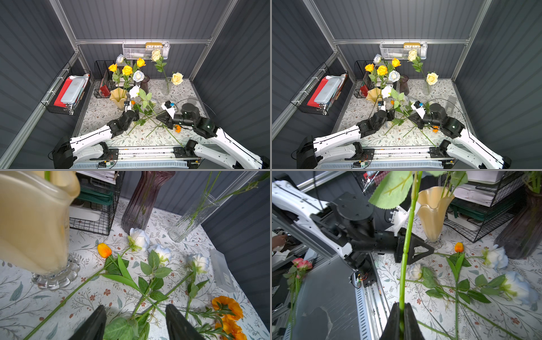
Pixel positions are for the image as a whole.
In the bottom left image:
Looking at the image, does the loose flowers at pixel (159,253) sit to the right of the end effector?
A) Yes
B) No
A) Yes
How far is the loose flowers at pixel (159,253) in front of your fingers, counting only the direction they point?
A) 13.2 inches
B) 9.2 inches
B) 9.2 inches
